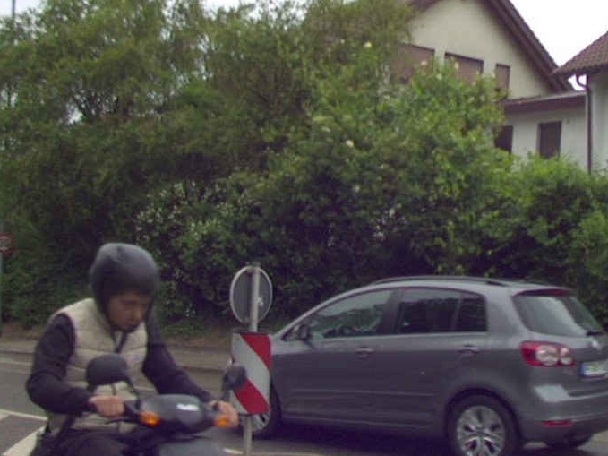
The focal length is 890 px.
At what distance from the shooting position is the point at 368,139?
18.3 meters

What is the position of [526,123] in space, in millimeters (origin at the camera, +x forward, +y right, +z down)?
(30706, 7681, -3486)

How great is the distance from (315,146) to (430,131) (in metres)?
2.13

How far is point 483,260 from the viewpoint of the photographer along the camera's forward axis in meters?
17.7

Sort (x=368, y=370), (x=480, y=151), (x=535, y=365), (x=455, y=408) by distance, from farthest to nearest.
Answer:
1. (x=480, y=151)
2. (x=368, y=370)
3. (x=455, y=408)
4. (x=535, y=365)

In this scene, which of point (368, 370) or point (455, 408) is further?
point (368, 370)

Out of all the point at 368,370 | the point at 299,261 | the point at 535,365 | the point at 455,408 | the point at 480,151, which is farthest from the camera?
the point at 299,261

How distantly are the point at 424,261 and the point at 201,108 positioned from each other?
734 centimetres

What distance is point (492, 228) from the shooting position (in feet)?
54.0

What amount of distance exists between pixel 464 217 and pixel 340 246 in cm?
276

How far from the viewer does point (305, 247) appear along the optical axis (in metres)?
19.3

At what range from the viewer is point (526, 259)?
16421 mm

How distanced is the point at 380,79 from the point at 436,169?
3.58 meters

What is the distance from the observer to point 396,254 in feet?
61.0

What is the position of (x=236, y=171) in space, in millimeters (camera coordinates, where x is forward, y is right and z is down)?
(20493, -1521, -1247)

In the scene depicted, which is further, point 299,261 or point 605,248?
point 299,261

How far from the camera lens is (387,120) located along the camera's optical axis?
19327 mm

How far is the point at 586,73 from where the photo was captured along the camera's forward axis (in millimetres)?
25244

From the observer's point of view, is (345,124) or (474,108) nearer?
(345,124)

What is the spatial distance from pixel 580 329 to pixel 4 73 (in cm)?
2117

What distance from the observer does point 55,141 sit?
2219cm

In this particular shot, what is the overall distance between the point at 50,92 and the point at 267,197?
7667 mm

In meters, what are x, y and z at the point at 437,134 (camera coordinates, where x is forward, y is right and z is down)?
(17.36, 2.60, -1.76)
